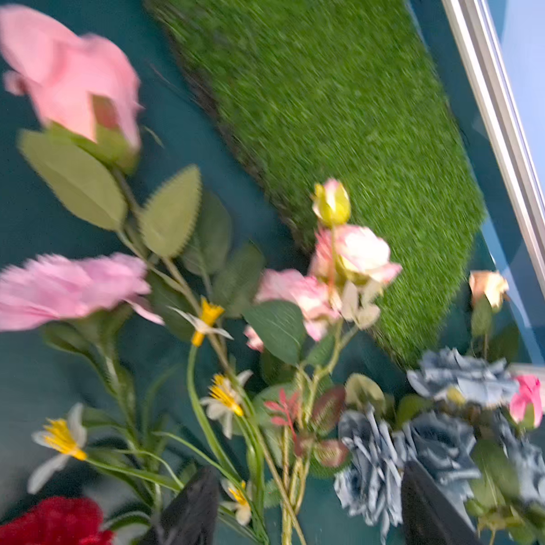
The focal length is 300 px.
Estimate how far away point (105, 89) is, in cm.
14.4
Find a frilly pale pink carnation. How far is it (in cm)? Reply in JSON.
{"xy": [58, 288], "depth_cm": 13.2}
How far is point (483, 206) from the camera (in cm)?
43.0
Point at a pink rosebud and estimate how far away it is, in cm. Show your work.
Position in the image: (70, 69)
Opposite edges: (47, 125), (83, 36)
Size in the image = √((83 − 47)² + (125 − 36)²) = 96 px
Actual size ≈ 4.2 cm
Depth = focal length × actual size ÷ size in the image = 300 × 4.2 ÷ 96 = 13.1 cm
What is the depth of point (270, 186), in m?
0.240
